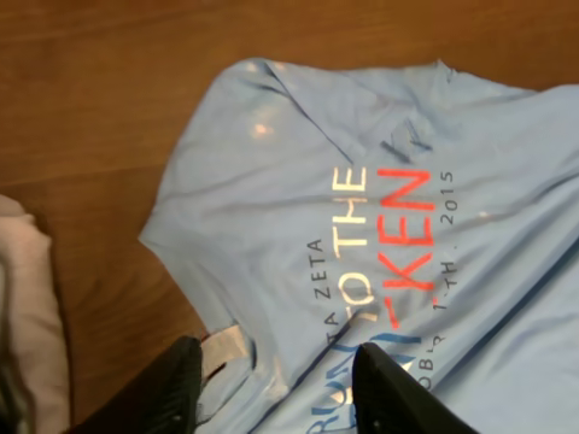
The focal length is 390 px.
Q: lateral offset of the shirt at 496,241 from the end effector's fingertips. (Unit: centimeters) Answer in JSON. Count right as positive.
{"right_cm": 22.8}
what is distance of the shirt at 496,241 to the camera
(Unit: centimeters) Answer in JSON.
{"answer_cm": 41.1}
